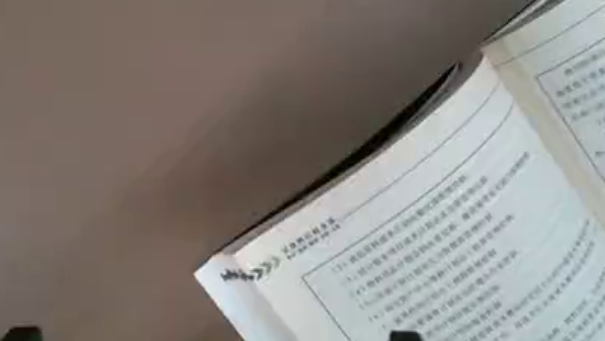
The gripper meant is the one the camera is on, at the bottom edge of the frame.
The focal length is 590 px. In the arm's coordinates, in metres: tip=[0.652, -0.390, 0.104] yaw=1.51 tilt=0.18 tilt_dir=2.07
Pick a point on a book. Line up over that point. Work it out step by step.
Book: at (536, 222)
Going straight down, the gripper lands at: (200, 253)
Offset right in the image ≈ 0.137 m
Offset up in the image ≈ 0.016 m
Image right, in the arm's axes = (cos(yaw), sin(yaw)) = (cos(1.51), sin(1.51)) = (0.061, 0.998)
Image up, in the arm's axes = (-sin(yaw), cos(yaw)) = (-0.998, 0.061)
Move = offset right × image right + offset up × image up = 0.137 × (0.061, 0.998) + 0.016 × (-0.998, 0.061) = (-0.008, 0.138) m
Target = tip + move = (0.652, -0.390) + (-0.008, 0.138) = (0.644, -0.252) m
Length of the move = √((-0.008)² + 0.138²) = 0.138 m
Lined up to begin with (within 0.02 m)? 0.138 ≥ 0.02, so no
